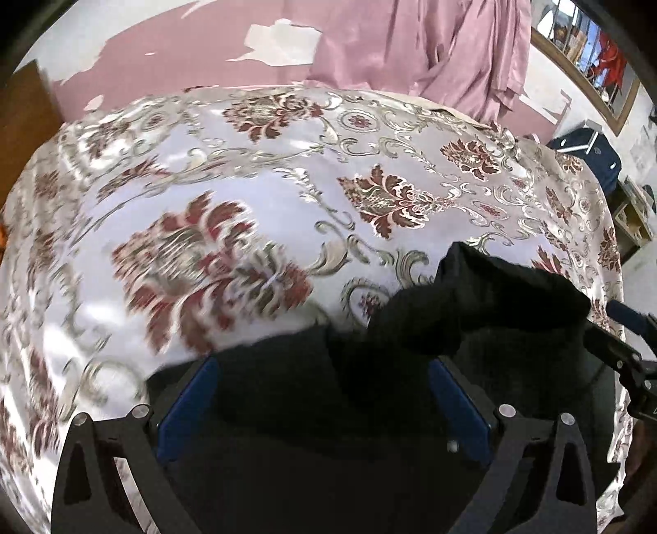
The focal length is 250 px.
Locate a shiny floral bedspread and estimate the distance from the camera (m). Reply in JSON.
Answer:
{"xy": [267, 177], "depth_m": 0.271}

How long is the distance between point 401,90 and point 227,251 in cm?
73.2

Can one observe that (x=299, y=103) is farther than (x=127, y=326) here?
Yes

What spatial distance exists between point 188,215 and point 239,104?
352 millimetres

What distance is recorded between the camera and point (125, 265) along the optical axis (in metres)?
0.183

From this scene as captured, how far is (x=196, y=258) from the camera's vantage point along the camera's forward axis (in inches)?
7.88

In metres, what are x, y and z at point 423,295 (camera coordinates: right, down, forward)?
(0.064, 0.005, 0.155)

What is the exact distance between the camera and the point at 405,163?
1.332 feet

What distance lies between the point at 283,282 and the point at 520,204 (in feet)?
1.454

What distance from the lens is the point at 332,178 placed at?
0.333 meters

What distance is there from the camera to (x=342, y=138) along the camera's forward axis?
15.61 inches

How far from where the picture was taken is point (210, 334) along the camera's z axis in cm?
18.2

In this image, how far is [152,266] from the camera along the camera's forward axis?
0.618 ft

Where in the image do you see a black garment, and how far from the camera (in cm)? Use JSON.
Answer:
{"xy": [472, 296], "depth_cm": 16.3}

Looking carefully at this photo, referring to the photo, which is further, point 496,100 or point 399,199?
point 496,100

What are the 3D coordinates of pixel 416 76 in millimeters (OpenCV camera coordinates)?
(276, -622, 522)

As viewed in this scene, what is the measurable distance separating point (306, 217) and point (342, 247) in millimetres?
49

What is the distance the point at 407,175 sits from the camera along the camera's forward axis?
0.393 metres
